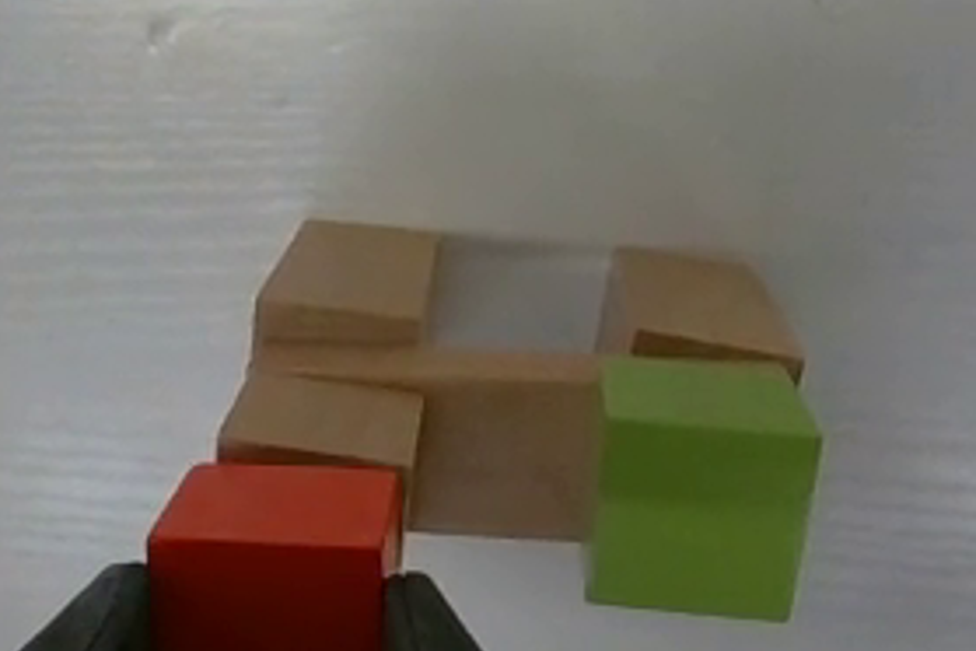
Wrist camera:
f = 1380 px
the lime green cube aperture needed: 2.5 cm
distance from the red block at [271, 558] to the lime green cube at [704, 439]: 5.4 cm
